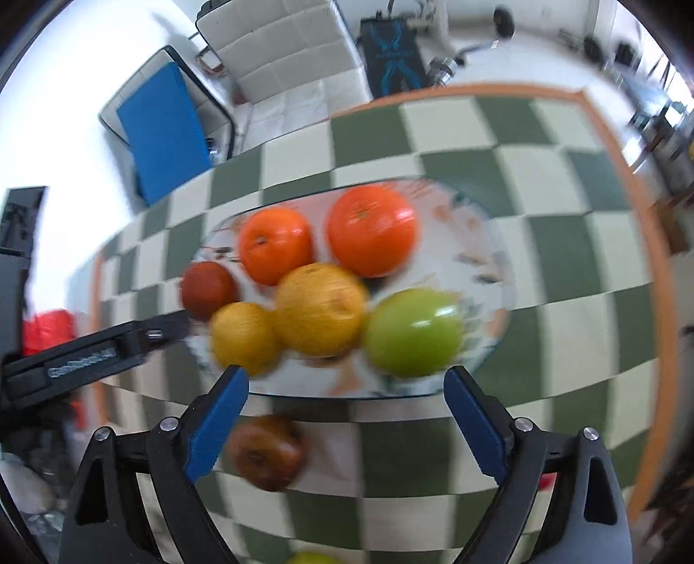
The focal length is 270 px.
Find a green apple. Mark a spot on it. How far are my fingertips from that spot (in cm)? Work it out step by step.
Where the fingertips would meet: pixel (347, 368), depth: about 12.9 cm
Green apple: pixel (414, 332), depth: about 14.1 cm
Ahead = object depth - fingertip depth = 14.1 - 12.9 = 1.2 cm
Right of the fingertips: about 3.7 cm
Down from the fingertips: about -1.6 cm
Straight-line distance = sqrt(ahead^2 + right^2 + down^2) = sqrt(1.2^2 + 3.7^2 + (-1.6)^2) = 4.2 cm
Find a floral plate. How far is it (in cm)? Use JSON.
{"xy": [490, 243], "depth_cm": 16.6}
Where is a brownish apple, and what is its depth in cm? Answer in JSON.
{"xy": [266, 458], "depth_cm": 15.6}
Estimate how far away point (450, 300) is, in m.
0.145
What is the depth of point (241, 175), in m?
0.271
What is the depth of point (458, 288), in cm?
18.2
